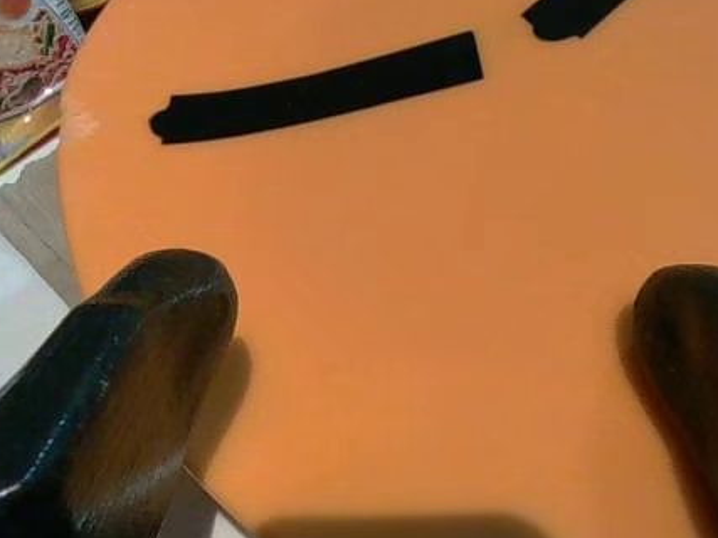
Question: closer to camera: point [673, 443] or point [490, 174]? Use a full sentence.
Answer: Looking at point [673, 443] and point [490, 174], what sits nearer the lens is point [673, 443].

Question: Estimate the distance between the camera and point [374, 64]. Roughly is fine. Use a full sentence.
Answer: The picture puts point [374, 64] at a depth of 15 cm.

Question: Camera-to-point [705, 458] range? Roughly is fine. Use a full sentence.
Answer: Point [705, 458] sits 9 cm from the camera.

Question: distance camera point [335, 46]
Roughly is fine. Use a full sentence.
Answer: The camera depth at point [335, 46] is 16 cm.

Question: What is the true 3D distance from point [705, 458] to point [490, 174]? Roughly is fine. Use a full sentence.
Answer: distance from point [705, 458] to point [490, 174] is roughly 6 cm

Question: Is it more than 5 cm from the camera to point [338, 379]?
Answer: Yes.

